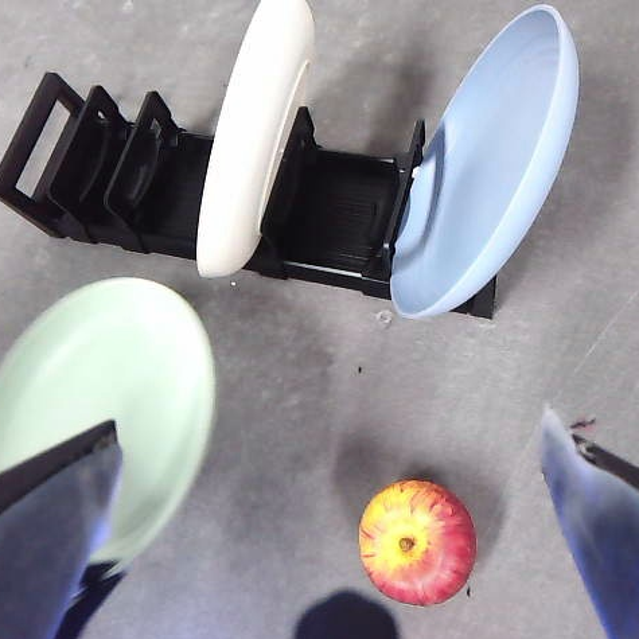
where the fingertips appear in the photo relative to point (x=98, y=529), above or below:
Above.
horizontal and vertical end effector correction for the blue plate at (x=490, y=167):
Right by 102 mm / up by 22 mm.
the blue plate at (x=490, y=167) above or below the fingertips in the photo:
Above.
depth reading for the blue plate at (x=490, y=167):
403 mm.
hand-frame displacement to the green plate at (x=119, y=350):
Left by 162 mm / down by 113 mm / forward by 301 mm.
